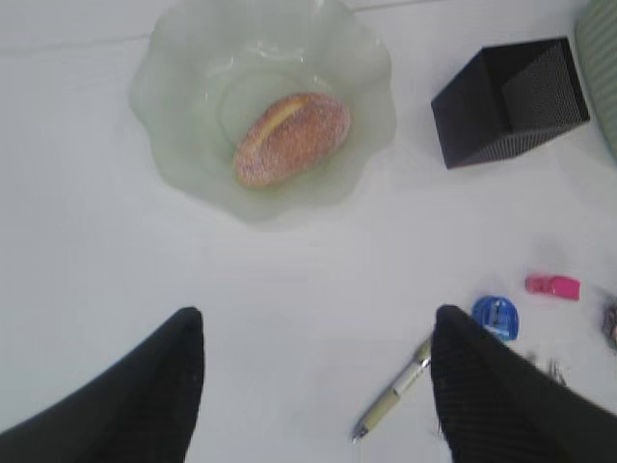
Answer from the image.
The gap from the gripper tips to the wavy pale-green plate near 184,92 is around 0.347 m.
